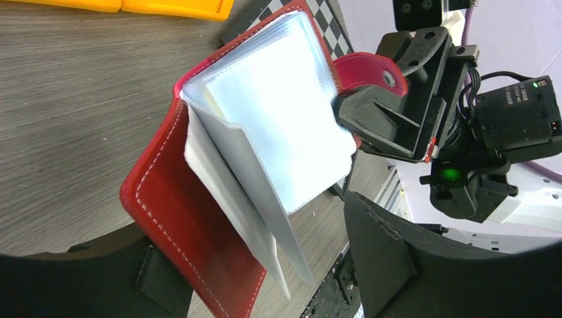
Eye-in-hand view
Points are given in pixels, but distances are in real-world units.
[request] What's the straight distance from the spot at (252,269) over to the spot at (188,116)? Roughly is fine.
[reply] ~74 mm
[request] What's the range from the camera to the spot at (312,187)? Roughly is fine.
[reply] ~176 mm
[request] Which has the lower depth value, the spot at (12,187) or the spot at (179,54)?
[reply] the spot at (12,187)
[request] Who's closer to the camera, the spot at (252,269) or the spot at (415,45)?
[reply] the spot at (252,269)
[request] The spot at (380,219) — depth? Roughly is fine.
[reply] ~98 mm
